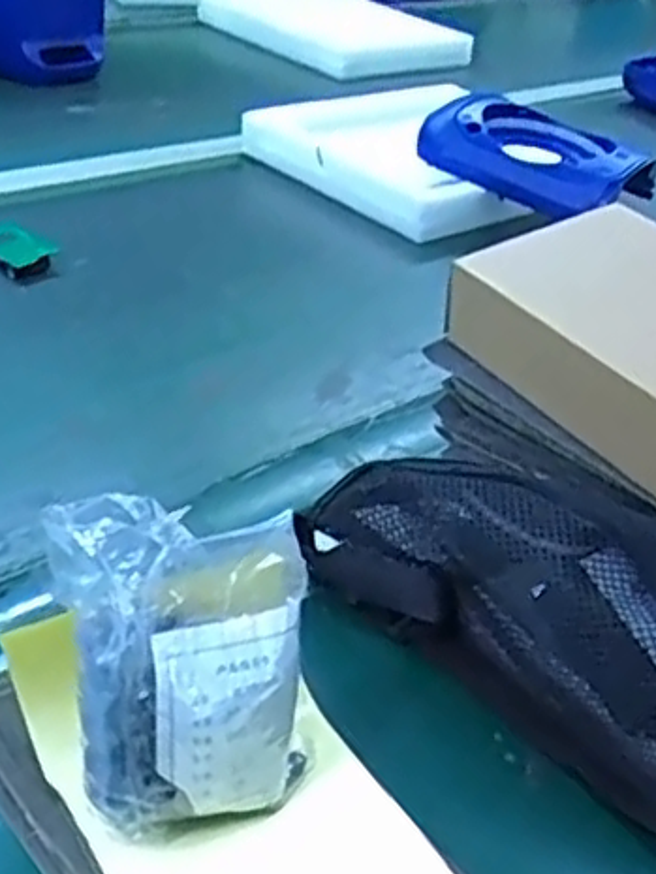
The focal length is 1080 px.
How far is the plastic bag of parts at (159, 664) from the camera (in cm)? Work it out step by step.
Edge pixels: (135, 494), (135, 836)
Real span ~ 13.9 cm
Span in pixels = 836 - 494 = 342 px
Depth = focal length * real span / span in pixels = 1080 * 13.9 / 342 = 43.9 cm
